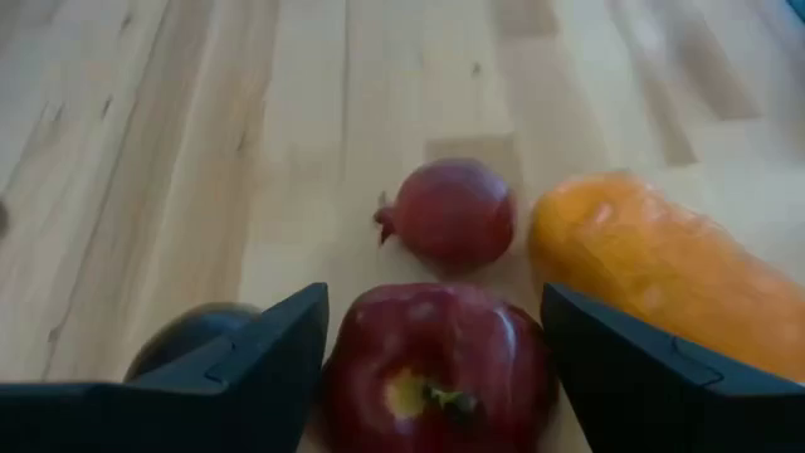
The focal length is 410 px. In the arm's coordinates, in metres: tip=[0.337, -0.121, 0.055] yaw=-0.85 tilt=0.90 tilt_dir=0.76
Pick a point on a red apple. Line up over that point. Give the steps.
Red apple: at (433, 365)
Where the gripper would land: (442, 301)
Offset right in the image ≈ -0.003 m
Offset up in the image ≈ -0.019 m
Image right, in the arm's axes = (cos(yaw), sin(yaw)) = (cos(-0.85), sin(-0.85)) = (0.660, -0.751)
Image up, in the arm's axes = (-sin(yaw), cos(yaw)) = (0.751, 0.660)
Move = offset right · image right + offset up · image up = -0.003 · (0.660, -0.751) + (-0.019) · (0.751, 0.660) = (-0.016, -0.010) m
Goal = tip + move = (0.337, -0.121) + (-0.016, -0.010) = (0.321, -0.131) m
Distance to move = √((-0.016)² + (-0.010)²) = 0.019 m
Lined up already (within 0.02 m)? 0.019 < 0.02, so yes
